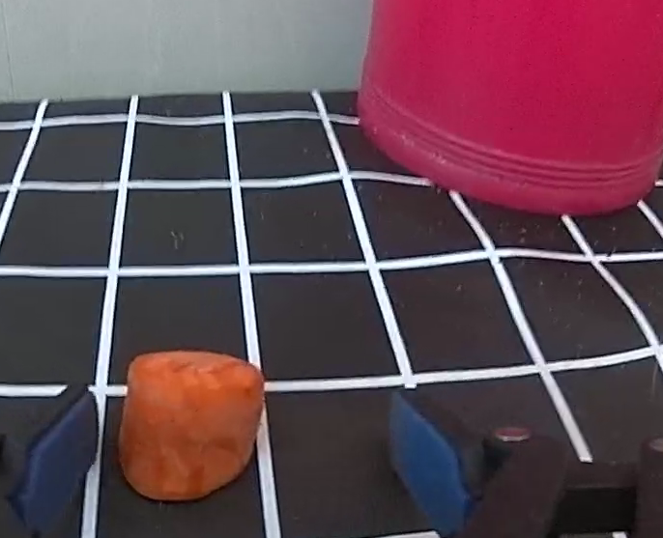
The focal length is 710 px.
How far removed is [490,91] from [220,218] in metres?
0.10

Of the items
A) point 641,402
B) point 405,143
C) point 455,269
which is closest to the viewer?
point 641,402

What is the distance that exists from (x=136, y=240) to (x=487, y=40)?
0.14 m

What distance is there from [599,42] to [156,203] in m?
0.16

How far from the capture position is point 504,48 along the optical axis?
0.23 m

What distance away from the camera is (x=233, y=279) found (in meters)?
0.21

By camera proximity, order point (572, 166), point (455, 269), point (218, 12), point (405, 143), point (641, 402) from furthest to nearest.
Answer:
1. point (218, 12)
2. point (405, 143)
3. point (572, 166)
4. point (455, 269)
5. point (641, 402)

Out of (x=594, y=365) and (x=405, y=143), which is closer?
(x=594, y=365)

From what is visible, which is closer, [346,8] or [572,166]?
[572,166]

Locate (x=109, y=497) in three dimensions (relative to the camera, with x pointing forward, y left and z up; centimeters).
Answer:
(14.9, 4.8, -5.1)

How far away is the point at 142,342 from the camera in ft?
0.62

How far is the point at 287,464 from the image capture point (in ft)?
0.53

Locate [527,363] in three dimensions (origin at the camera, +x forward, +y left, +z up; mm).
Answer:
(195, -55, -27)

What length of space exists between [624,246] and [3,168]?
0.23 meters

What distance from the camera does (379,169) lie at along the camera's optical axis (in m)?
0.27

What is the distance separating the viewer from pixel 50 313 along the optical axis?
19.2 centimetres

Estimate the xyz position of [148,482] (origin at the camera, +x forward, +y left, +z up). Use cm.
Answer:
(14.8, 3.9, -4.7)

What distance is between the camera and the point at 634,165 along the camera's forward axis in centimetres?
25.7

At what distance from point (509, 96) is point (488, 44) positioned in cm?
1.9

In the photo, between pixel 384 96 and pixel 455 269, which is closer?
pixel 455 269

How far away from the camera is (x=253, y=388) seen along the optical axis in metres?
0.15

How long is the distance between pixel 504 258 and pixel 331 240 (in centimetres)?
5.7

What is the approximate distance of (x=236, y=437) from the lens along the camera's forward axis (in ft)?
0.50
